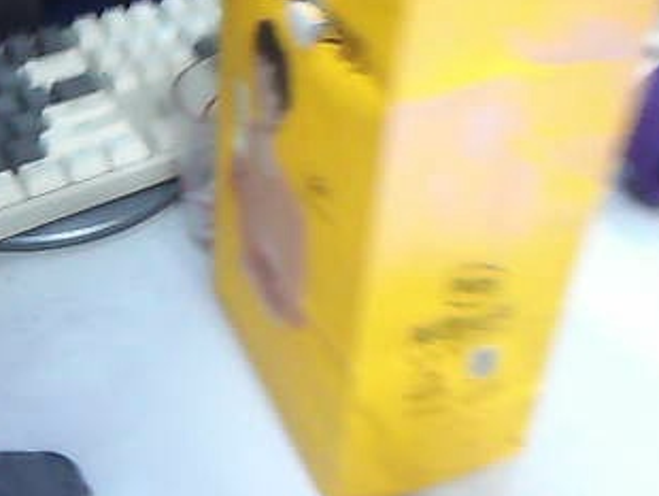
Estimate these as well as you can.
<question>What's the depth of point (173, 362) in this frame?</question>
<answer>~18.4 in</answer>
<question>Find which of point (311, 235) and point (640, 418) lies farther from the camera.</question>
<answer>point (640, 418)</answer>
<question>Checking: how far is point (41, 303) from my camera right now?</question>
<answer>~19.4 in</answer>
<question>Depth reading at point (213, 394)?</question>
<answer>~17.8 in</answer>
